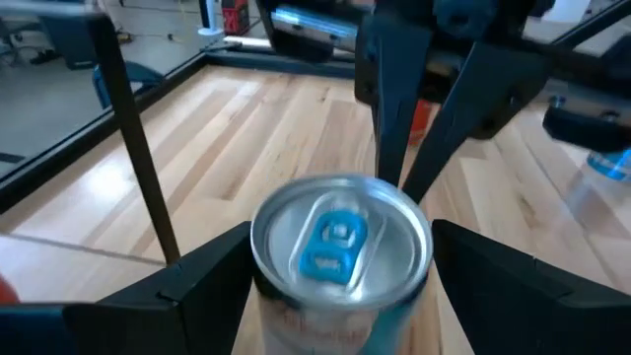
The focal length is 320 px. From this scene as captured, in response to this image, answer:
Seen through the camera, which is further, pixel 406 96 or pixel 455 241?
pixel 406 96

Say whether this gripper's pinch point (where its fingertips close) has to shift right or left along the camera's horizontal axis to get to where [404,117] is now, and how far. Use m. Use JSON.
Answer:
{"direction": "right", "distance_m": 0.024}

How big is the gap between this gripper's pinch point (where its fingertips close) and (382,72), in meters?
0.066

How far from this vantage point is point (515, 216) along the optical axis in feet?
0.960

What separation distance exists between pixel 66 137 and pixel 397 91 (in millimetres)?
368

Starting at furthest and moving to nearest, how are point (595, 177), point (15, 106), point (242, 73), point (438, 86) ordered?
point (15, 106), point (242, 73), point (595, 177), point (438, 86)

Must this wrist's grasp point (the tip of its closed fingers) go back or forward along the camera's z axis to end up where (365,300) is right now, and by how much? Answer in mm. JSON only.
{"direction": "back", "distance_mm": 29}

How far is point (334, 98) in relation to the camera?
1.579ft

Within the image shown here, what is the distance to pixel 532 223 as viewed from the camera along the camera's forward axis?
11.27 inches

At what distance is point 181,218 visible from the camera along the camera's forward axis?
0.277 meters

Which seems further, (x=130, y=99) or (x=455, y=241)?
(x=130, y=99)

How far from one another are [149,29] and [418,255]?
4.548m

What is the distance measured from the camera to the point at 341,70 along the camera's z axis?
1.781ft

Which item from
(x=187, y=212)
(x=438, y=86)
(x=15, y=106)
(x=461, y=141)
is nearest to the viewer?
(x=461, y=141)

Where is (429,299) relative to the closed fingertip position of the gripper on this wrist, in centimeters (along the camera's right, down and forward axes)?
(6.8, 6.4, 11.4)

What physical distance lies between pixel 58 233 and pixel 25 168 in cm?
9.5

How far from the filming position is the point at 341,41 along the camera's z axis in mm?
154

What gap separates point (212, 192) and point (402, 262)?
0.250 meters

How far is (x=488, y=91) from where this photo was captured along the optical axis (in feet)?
0.382

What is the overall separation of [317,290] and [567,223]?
306mm

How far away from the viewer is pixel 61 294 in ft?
0.549

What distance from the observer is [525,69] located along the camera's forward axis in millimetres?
111

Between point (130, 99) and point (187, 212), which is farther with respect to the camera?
point (187, 212)

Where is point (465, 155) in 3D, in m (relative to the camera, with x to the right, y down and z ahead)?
(0.172, -0.029, 0.369)

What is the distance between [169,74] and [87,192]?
254mm

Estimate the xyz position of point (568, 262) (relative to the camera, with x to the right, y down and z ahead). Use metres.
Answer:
(0.200, 0.066, 0.252)

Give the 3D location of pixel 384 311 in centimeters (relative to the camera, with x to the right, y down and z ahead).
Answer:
(1.7, 3.3, 8.1)
